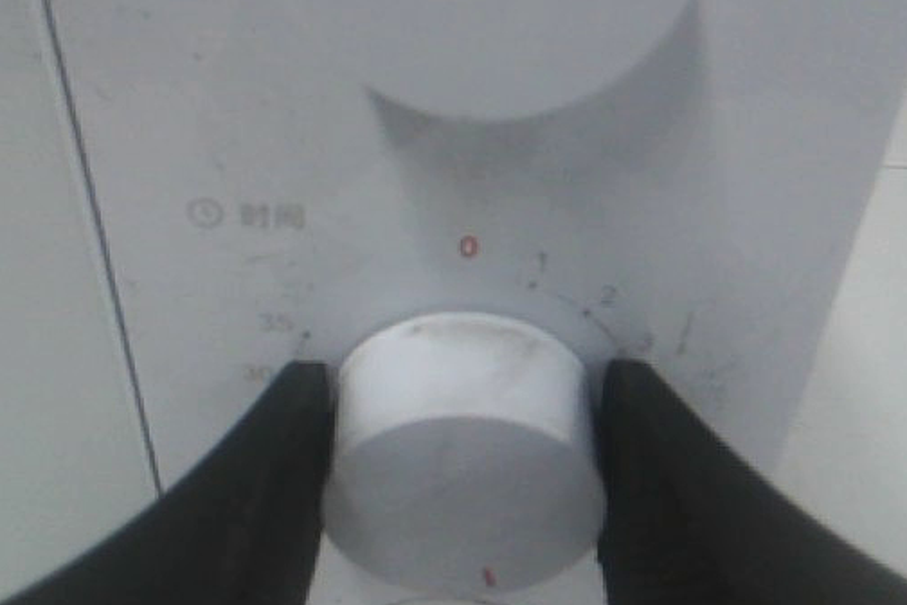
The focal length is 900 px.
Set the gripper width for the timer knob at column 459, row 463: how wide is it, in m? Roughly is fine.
0.03 metres.
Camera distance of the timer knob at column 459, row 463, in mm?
109 millimetres.
